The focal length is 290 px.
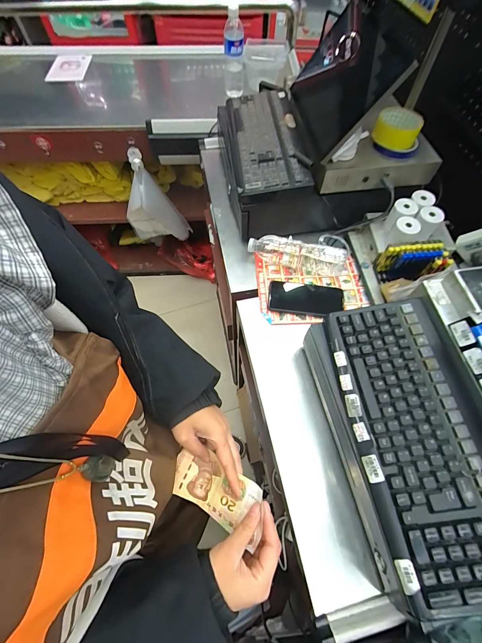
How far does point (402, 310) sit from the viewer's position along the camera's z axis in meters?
0.47

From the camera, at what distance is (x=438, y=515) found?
35.1cm

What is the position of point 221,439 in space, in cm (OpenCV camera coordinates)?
(-2.4, 14.3, 34.9)

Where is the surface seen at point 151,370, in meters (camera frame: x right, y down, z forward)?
(-0.106, 0.058, 0.340)

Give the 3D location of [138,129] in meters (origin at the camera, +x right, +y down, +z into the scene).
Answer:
(-0.353, -0.662, 0.992)

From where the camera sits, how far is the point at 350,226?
692 millimetres

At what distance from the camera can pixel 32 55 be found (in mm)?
1274

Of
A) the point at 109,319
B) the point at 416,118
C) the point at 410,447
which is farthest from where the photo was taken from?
the point at 416,118

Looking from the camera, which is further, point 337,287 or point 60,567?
point 337,287

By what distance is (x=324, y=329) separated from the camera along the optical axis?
1.597 ft

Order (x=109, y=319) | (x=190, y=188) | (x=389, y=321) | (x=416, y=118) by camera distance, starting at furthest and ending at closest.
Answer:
1. (x=190, y=188)
2. (x=416, y=118)
3. (x=389, y=321)
4. (x=109, y=319)

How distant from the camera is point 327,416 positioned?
0.53 metres

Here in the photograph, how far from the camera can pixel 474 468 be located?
363 millimetres

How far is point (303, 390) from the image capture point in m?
0.56

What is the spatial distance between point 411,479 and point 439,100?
2.592ft

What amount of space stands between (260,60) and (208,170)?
483 millimetres

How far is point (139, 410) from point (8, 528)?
14.7cm

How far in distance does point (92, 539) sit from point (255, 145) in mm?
758

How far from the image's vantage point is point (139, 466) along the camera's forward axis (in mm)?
322

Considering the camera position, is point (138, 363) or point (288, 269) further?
point (288, 269)

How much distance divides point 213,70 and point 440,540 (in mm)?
2708

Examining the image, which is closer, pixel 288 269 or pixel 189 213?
pixel 288 269

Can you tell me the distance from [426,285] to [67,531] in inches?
21.19
